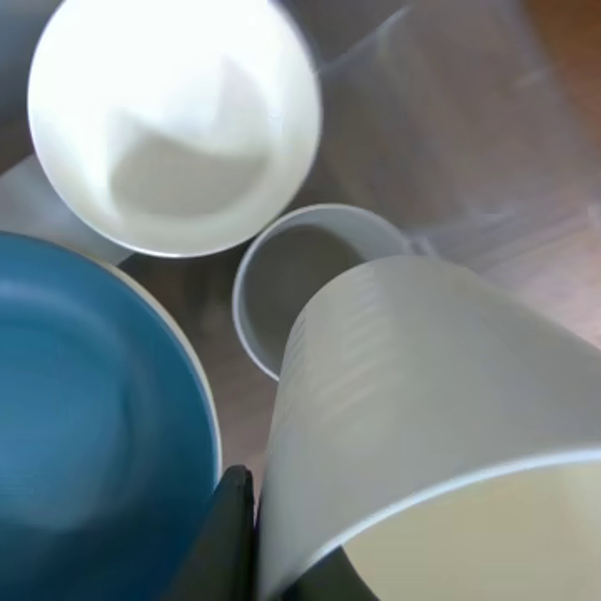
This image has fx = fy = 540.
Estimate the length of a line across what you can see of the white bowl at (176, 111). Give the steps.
Real size ≈ 12.5 cm
Opposite edges: (30, 128), (319, 128)
Size in the image = 319 - 30 = 289 px
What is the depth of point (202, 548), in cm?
6.5
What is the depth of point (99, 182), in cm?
25.6
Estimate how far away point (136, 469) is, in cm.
27.9
